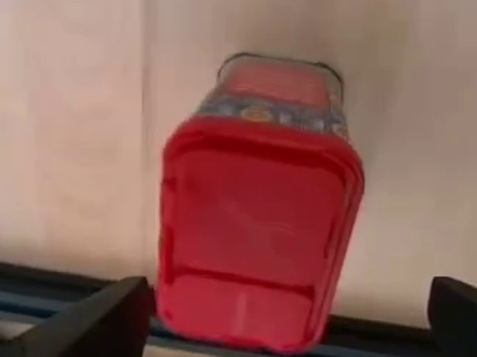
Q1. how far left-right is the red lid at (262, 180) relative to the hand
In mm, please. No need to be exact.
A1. left 7

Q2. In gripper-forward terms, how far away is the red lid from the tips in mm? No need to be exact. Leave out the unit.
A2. 8

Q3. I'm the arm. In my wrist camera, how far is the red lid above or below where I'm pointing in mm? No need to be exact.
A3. up 26

